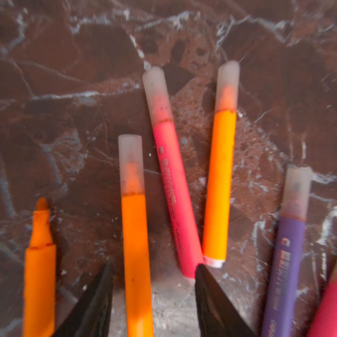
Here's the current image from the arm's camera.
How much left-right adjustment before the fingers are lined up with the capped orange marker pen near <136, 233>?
The side offset from the fingertips to the capped orange marker pen near <136, 233> works out to 1.0 cm to the left.
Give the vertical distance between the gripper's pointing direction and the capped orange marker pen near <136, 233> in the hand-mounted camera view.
Seen from the wrist camera, the capped orange marker pen near <136, 233> sits off the gripper axis vertically, at 0.5 cm up.
